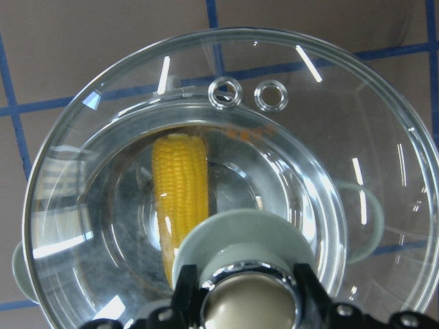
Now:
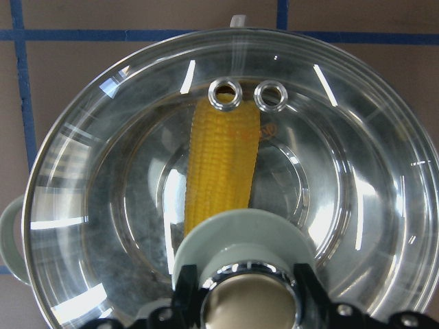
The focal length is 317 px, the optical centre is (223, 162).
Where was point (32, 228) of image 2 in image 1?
[35, 256]
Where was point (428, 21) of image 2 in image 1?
[339, 44]
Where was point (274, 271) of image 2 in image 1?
moved
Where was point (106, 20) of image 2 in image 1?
[80, 87]
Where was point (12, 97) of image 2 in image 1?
[15, 159]
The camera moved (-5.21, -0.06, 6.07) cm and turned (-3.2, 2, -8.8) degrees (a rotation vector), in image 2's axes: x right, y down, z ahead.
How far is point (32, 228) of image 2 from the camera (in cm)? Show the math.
In image 1: (35, 256)
Lens distortion: small
With the camera's turn undone = (35, 256) rotated by (3.2, -2, 8.8) degrees = (11, 208)
Shift in x = 11 - 32 = -21 px
Pixels from centre = 11 - 223 = -212 px
Depth = (focal length * move right - pixels from centre * move ahead) / shift = (317 * (-5.21) - (-212) * 6.07) / (-21) = (-1651.57 - (-1286.84)) / (-21) = -364.73 / (-21) = 17.4 cm
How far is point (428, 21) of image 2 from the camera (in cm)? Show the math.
In image 1: (339, 44)
Lens distortion: small
With the camera's turn undone = (339, 44) rotated by (3.2, -2, 8.8) degrees = (347, 44)
Shift in x = 347 - 428 = -81 px
Pixels from centre = 347 - 223 = 124 px
Depth = (focal length * move right - pixels from centre * move ahead) / shift = (317 * (-5.21) - 124 * 6.07) / (-81) = (-1651.57 - 752.68) / (-81) = -2404.25 / (-81) = 29.7 cm
